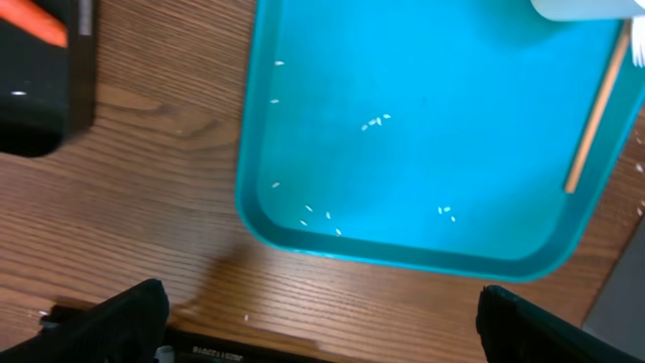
> Find which of the point at (337, 330) and the point at (603, 102) lies farther from the camera.
point at (337, 330)
> Determine whether the point at (628, 333) is positioned at a distance of less than 12 centimeters from the camera.
nope
> Find the distance between the point at (272, 51) and the camera. [cm]
23.6
> Compare the point at (442, 201) with the point at (355, 59): which one is closer to the camera?
point at (355, 59)
> What distance separates the point at (239, 172) from the camera? [cm]
24.7
